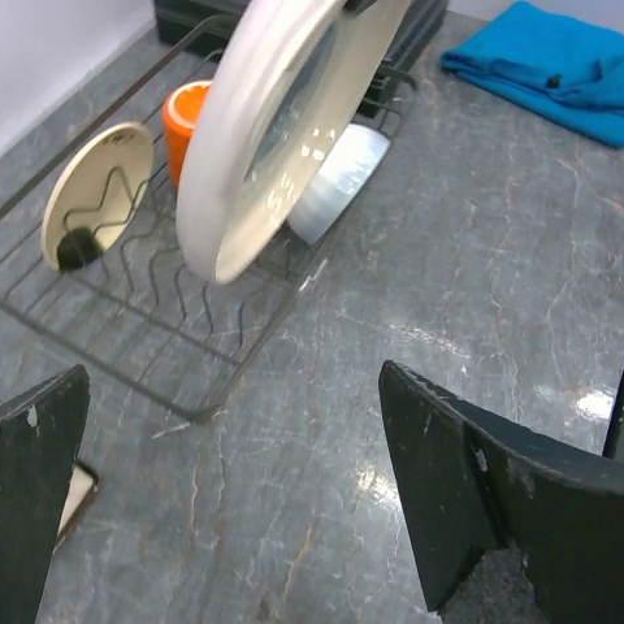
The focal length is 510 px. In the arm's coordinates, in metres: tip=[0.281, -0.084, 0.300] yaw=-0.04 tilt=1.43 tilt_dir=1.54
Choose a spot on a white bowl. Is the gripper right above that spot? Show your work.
White bowl: pixel (339, 165)
Going straight down, the gripper lands at: (271, 531)
Offset right in the picture ≈ 0.072 m
Offset up in the picture ≈ 0.266 m
Picture right, in the arm's axes = (cos(yaw), sin(yaw)) = (cos(-0.04), sin(-0.04)) = (0.999, -0.040)
Picture up, in the arm's axes = (-sin(yaw), cos(yaw)) = (0.040, 0.999)
Move = offset right × picture right + offset up × picture up = 0.072 × (0.999, -0.040) + 0.266 × (0.040, 0.999) = (0.083, 0.263) m
New position = tip + move = (0.281, -0.084) + (0.083, 0.263) = (0.364, 0.179) m
Length of the move = √(0.083² + 0.263²) = 0.276 m
Lined up (within 0.02 m)? 0.276 ≥ 0.02, so no
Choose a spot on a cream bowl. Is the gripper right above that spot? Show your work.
Cream bowl: pixel (92, 195)
Going straight down, the gripper lands at: (271, 531)
Offset right in the picture ≈ -0.152 m
Offset up in the picture ≈ 0.278 m
Picture right, in the arm's axes = (cos(yaw), sin(yaw)) = (cos(-0.04), sin(-0.04)) = (0.999, -0.040)
Picture up, in the arm's axes = (-sin(yaw), cos(yaw)) = (0.040, 0.999)
Move = offset right × picture right + offset up × picture up = -0.152 × (0.999, -0.040) + 0.278 × (0.040, 0.999) = (-0.141, 0.284) m
New position = tip + move = (0.281, -0.084) + (-0.141, 0.284) = (0.140, 0.200) m
Length of the move = √((-0.141)² + 0.284²) = 0.317 m
Lined up (within 0.02 m)? 0.317 ≥ 0.02, so no
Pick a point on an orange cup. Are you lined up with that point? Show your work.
Orange cup: pixel (186, 115)
Going straight down, the gripper lands at: (271, 531)
Offset right in the picture ≈ -0.064 m
Offset up in the picture ≈ 0.355 m
Picture right, in the arm's axes = (cos(yaw), sin(yaw)) = (cos(-0.04), sin(-0.04)) = (0.999, -0.040)
Picture up, in the arm's axes = (-sin(yaw), cos(yaw)) = (0.040, 0.999)
Move = offset right × picture right + offset up × picture up = -0.064 × (0.999, -0.040) + 0.355 × (0.040, 0.999) = (-0.050, 0.357) m
New position = tip + move = (0.281, -0.084) + (-0.050, 0.357) = (0.231, 0.273) m
Length of the move = √((-0.050)² + 0.357²) = 0.360 m
Lined up (within 0.02 m)? 0.360 ≥ 0.02, so no
